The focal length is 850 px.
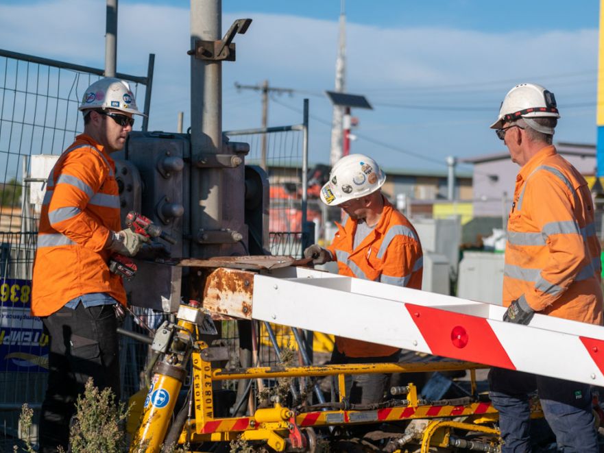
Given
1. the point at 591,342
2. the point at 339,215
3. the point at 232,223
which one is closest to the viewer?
the point at 591,342

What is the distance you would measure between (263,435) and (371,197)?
5.61 ft

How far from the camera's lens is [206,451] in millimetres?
4648

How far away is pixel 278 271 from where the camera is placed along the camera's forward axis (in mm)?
4595

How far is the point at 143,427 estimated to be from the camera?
12.8 feet

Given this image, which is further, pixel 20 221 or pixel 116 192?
pixel 20 221

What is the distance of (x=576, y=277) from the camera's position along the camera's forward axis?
4.06 m

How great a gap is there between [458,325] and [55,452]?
7.02ft

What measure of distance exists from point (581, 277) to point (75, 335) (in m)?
2.52

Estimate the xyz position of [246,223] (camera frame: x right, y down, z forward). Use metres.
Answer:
(-0.38, -0.02, 5.74)

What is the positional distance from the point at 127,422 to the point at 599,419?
260 cm

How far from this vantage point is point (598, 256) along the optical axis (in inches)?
171

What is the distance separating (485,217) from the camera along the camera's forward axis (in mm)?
27074

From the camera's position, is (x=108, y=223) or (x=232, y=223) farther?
(x=232, y=223)

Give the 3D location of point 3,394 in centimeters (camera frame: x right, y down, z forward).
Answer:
(-196, 110, 557)

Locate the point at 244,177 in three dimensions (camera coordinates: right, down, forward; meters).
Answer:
(-0.37, -0.32, 5.50)

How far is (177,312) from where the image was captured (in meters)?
4.17

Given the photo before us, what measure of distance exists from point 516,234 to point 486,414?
1.22 meters

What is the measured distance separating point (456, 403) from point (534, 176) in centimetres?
141

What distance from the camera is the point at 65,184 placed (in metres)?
4.26

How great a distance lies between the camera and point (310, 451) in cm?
410

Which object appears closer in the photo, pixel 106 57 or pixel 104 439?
pixel 104 439

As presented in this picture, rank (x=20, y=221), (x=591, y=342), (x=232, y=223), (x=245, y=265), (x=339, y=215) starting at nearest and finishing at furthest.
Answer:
(x=591, y=342), (x=245, y=265), (x=232, y=223), (x=20, y=221), (x=339, y=215)
